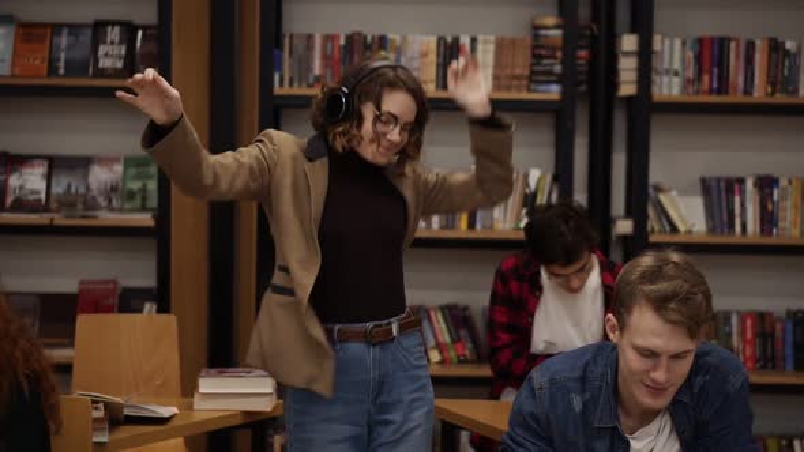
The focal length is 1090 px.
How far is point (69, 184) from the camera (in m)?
4.39
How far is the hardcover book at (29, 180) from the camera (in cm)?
436.3
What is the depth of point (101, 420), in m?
2.79
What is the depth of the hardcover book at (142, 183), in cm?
435.5
